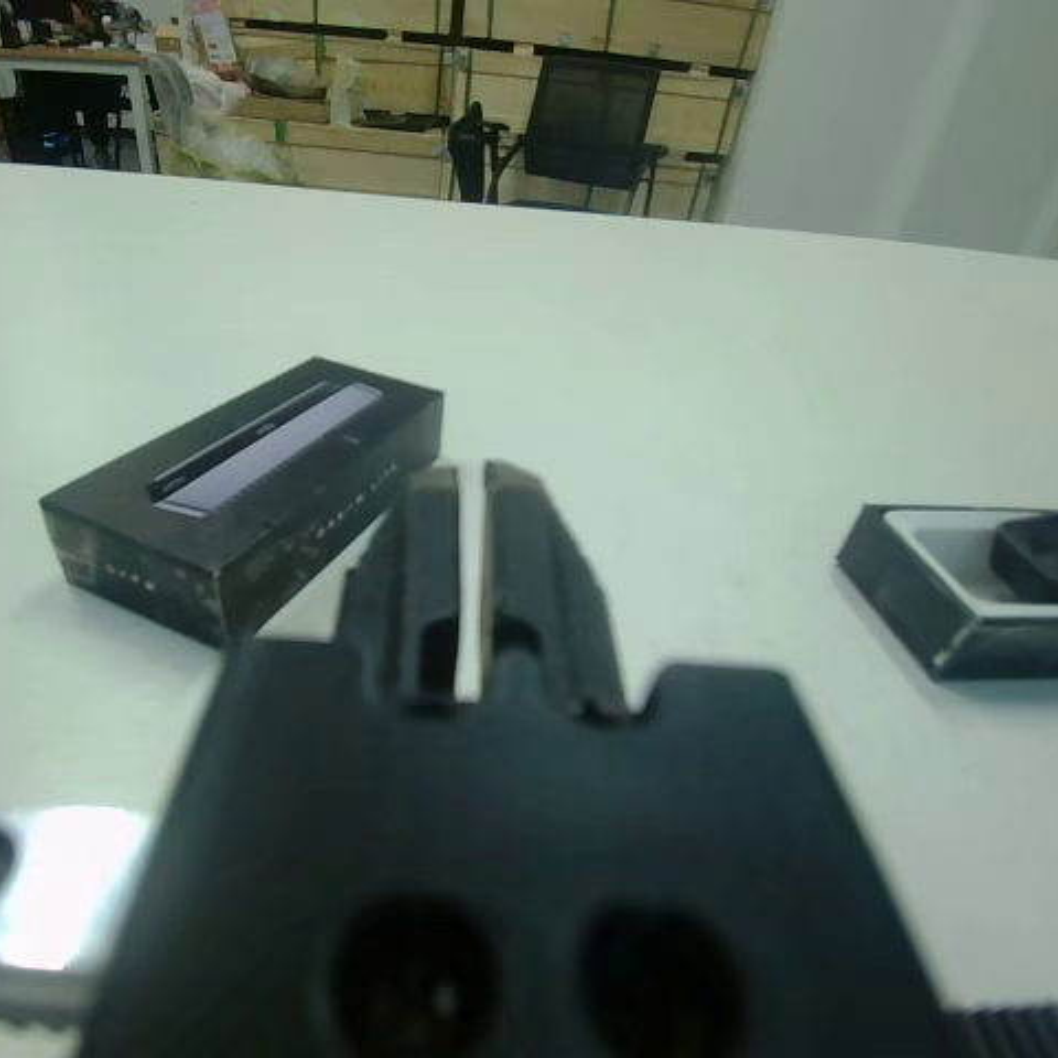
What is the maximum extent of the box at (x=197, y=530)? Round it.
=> Probably 12 cm.
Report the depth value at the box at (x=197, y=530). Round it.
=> The camera is 16 cm from the box at (x=197, y=530).
